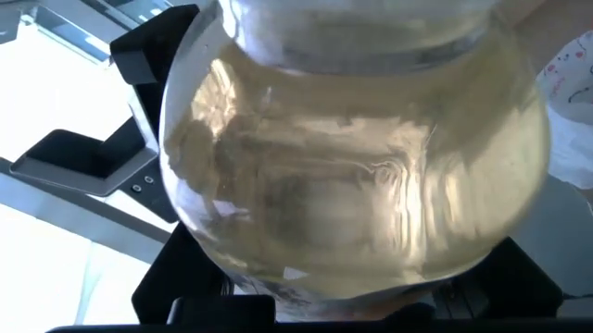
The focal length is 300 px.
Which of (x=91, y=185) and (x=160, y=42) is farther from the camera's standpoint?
(x=91, y=185)

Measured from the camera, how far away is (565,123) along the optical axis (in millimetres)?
461

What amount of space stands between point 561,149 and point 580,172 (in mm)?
41

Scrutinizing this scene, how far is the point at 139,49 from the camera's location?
171 millimetres

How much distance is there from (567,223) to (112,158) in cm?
140.6

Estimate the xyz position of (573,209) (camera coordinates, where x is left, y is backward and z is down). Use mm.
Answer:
(-1003, -1076, 165)

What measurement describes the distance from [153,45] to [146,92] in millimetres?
37

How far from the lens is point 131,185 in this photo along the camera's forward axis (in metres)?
0.266

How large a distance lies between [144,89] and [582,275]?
1.339 metres

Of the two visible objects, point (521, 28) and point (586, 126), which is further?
point (521, 28)

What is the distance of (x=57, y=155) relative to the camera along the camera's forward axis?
10.21 inches

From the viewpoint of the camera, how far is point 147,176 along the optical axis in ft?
0.887

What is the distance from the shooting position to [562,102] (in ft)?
1.700

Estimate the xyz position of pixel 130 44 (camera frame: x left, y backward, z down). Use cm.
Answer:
(9.3, -17.2, -6.8)

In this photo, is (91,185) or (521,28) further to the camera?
(521,28)

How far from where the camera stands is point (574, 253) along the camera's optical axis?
100.6 cm

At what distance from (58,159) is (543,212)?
1.470 metres

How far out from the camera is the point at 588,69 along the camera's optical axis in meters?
0.497

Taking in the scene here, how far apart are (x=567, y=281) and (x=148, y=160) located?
130.6 centimetres

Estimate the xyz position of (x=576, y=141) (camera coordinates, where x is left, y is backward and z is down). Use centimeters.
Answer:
(-39.1, -41.4, -3.1)

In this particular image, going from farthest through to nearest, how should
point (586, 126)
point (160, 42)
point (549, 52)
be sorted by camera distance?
1. point (549, 52)
2. point (586, 126)
3. point (160, 42)

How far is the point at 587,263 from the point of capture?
96.6 centimetres

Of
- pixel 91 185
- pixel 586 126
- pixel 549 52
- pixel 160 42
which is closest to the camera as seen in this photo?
pixel 160 42
